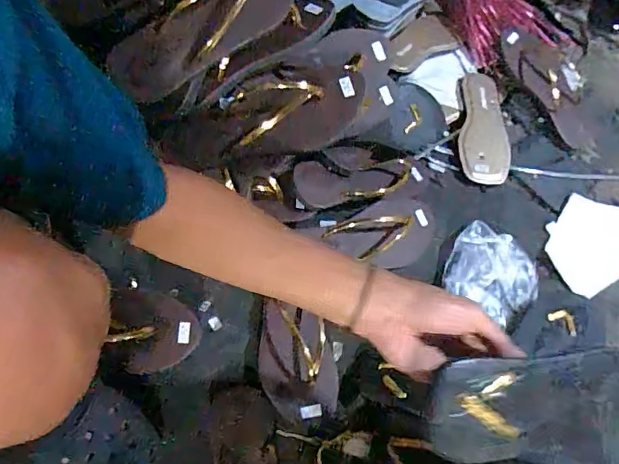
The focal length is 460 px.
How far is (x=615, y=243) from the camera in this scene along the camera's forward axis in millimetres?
749

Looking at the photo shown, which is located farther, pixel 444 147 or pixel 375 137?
pixel 444 147

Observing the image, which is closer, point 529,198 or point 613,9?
point 529,198

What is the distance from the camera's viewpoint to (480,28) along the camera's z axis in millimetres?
882

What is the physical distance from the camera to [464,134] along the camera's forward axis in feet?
2.604

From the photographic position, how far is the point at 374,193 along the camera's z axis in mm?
669

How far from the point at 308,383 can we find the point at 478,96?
0.585 metres

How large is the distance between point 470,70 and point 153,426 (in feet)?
2.601

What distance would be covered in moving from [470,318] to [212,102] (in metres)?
0.361

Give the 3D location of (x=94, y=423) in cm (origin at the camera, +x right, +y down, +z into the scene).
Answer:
(-23.4, 20.9, 49.6)

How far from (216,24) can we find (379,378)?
43.7cm

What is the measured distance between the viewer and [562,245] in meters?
0.729

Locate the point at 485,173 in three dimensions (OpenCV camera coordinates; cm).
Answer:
(28.8, -9.6, 77.6)

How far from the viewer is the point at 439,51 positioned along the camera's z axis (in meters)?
0.884

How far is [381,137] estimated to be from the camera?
66.7cm

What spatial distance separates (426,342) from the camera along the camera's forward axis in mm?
364

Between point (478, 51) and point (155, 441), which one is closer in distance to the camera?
point (155, 441)

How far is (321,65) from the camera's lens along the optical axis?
1.867ft

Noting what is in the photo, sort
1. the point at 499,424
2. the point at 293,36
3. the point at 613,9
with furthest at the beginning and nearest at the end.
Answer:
the point at 613,9
the point at 293,36
the point at 499,424

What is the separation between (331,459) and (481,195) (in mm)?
460

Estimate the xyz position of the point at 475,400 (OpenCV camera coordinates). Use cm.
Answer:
(11.7, 11.9, 33.1)

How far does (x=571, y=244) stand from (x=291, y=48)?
517 mm

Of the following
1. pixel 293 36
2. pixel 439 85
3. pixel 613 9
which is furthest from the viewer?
pixel 613 9
